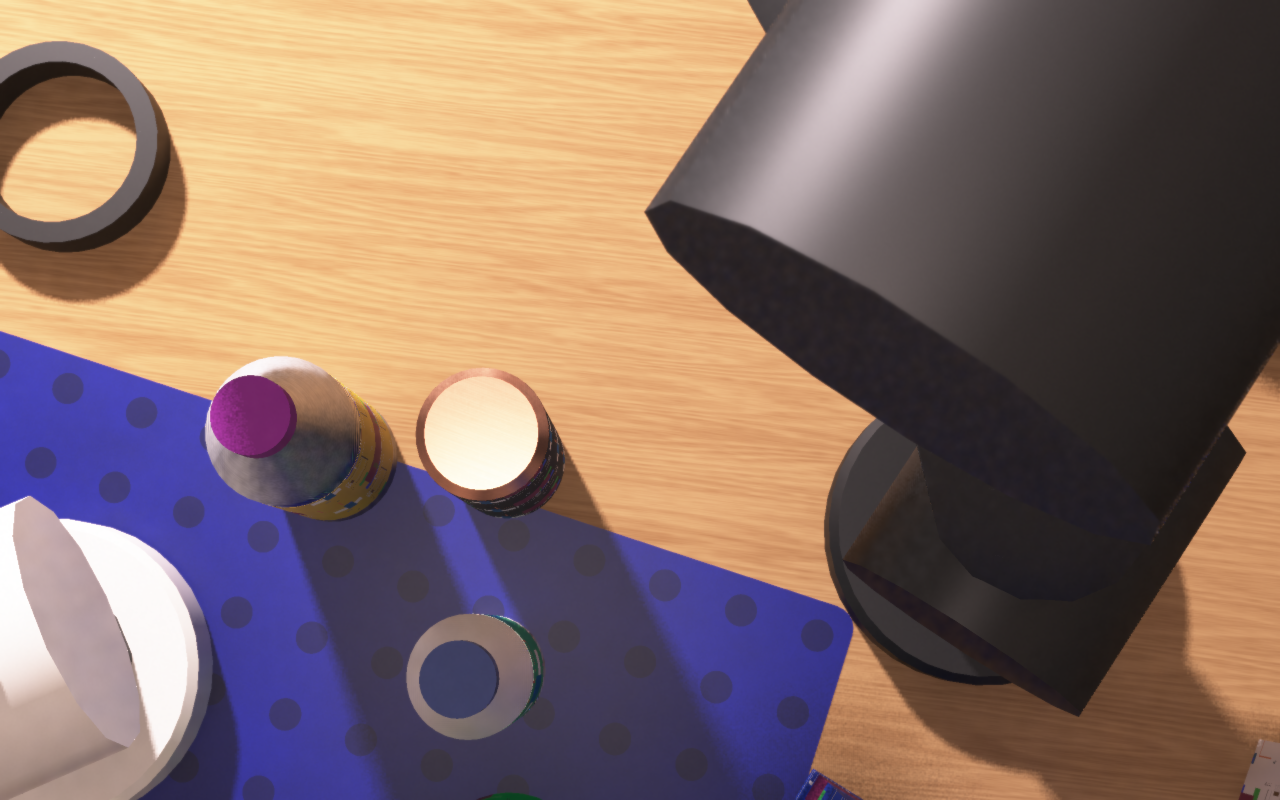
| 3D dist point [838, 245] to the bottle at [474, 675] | 0.48m |
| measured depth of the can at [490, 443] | 0.75m |
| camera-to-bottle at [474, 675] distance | 0.74m |
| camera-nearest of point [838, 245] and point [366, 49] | point [838, 245] |
